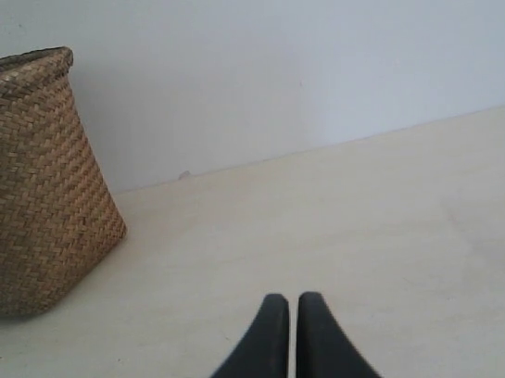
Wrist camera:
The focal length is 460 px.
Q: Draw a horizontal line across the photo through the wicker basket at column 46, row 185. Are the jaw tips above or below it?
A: Below.
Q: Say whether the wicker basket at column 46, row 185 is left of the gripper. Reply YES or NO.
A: YES.
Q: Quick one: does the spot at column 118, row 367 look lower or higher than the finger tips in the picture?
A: Lower.
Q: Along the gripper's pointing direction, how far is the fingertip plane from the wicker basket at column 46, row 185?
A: ~35 centimetres.
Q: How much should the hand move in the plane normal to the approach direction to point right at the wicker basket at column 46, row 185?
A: Left 25 centimetres; down 8 centimetres.
